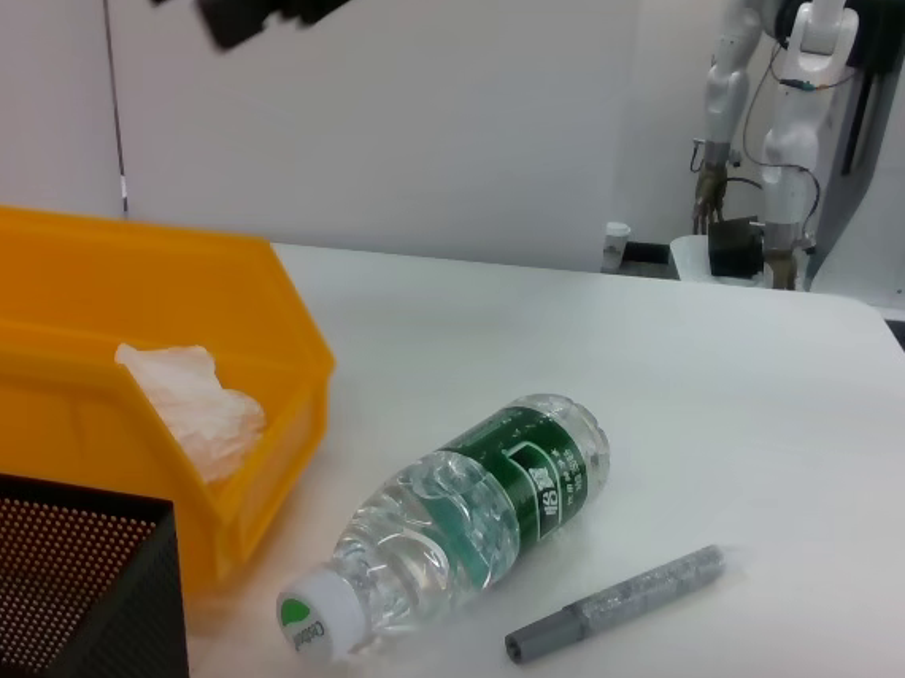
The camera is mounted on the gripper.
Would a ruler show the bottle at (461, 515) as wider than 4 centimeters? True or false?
True
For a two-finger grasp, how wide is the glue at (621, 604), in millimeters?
Just about 15 millimeters.
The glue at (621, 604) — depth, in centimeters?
The camera is 40.3 centimeters from the glue at (621, 604).
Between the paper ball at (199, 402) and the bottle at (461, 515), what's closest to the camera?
The bottle, I think.
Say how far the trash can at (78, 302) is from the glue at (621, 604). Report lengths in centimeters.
It's about 29.7 centimeters.
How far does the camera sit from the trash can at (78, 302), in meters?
Looks like 0.489 meters.
